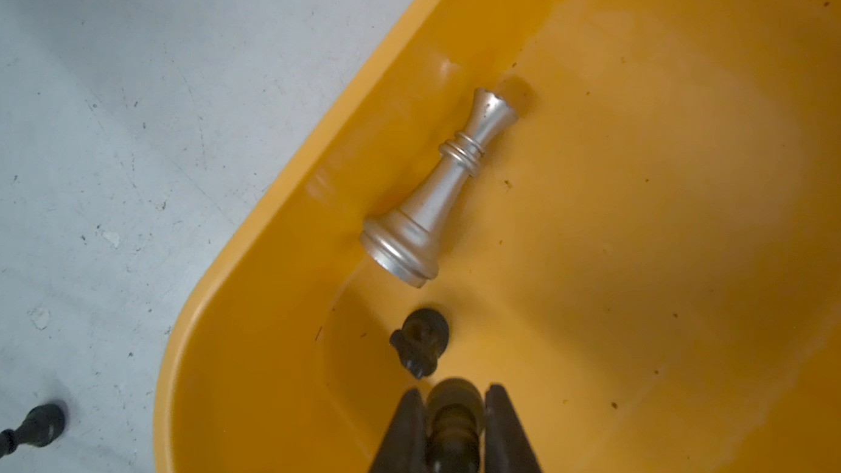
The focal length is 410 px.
Question: Q: how far are the fingertips from the black pawn at (452, 445)?
Answer: approx. 12 mm

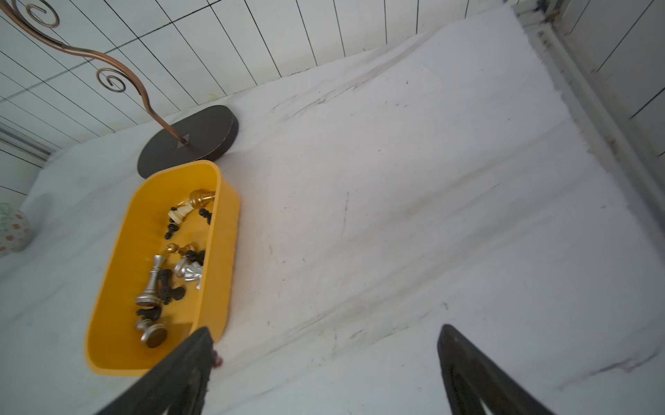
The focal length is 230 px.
Question: Q: how far are the fingertips from the box at (223, 251)?
Answer: approx. 237 mm

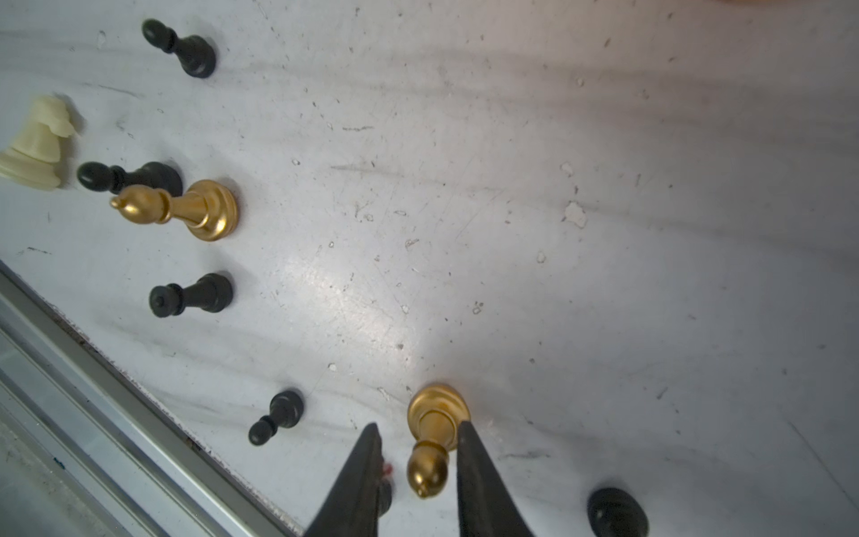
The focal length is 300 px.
Question: Q: how far are the fingertips from the gold bishop at (185, 209)?
Answer: approx. 122 mm

